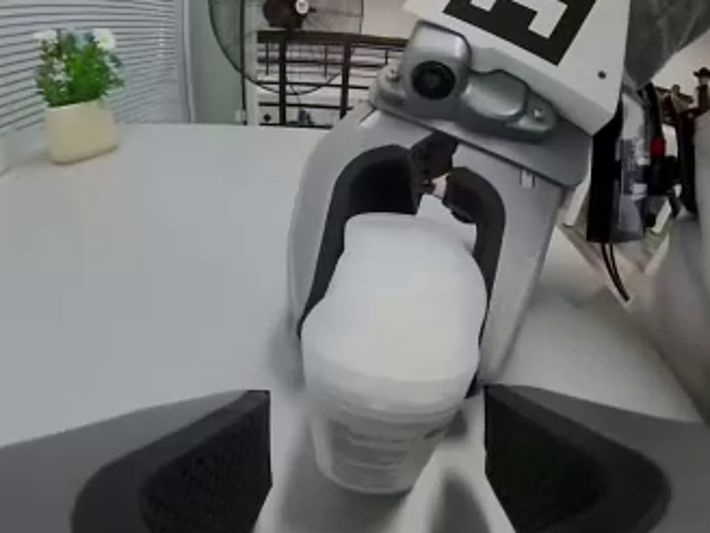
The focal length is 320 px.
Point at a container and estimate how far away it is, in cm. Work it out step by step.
Pixel: (388, 341)
Edge pixels: (307, 319), (467, 389)
Apparent size = sqrt((467 - 307)**2 + (389 - 319)**2) = 175 px
Actual size ~ 4.6 cm
Distance = focal length * actual size / apparent size = 320 * 4.6 / 175 = 8.4 cm
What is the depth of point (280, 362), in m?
0.150
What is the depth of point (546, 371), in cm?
15.6
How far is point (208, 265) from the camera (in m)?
0.207
